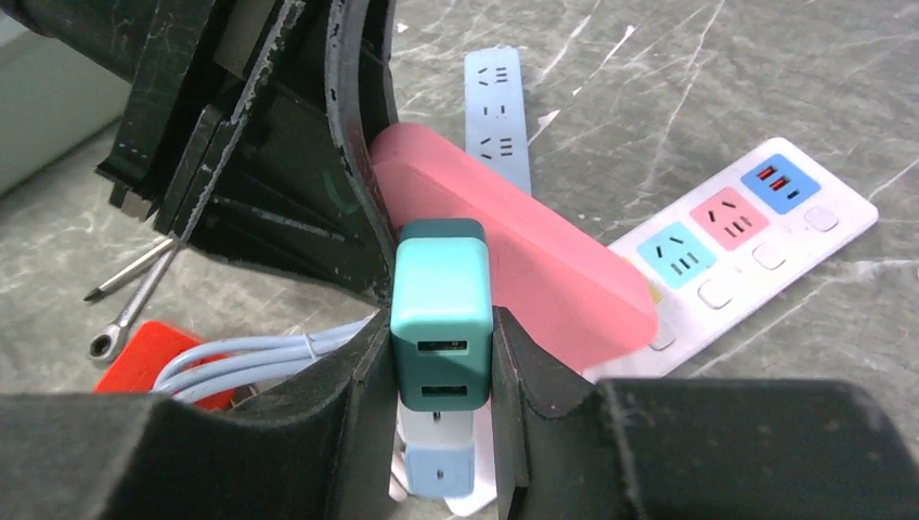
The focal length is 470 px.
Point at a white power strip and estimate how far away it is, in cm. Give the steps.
Location: (774, 213)
Edges: (669, 206), (747, 315)
Size in the image = √((747 - 669)² + (315 - 206)²) = 134 px
True size ≈ 7.8 cm
Depth = focal length · true size / size in the image = 470 · 7.8 / 134 = 27.4 cm
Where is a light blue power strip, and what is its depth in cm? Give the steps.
Location: (495, 119)
Edges: (466, 124), (524, 119)
Size in the image = √((524 - 466)² + (124 - 119)²) = 58 px
True size ≈ 4.3 cm
Depth = focal length · true size / size in the image = 470 · 4.3 / 58 = 34.8 cm
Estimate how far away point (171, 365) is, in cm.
23.1
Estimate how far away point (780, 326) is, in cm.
28.3
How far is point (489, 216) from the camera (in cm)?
16.1
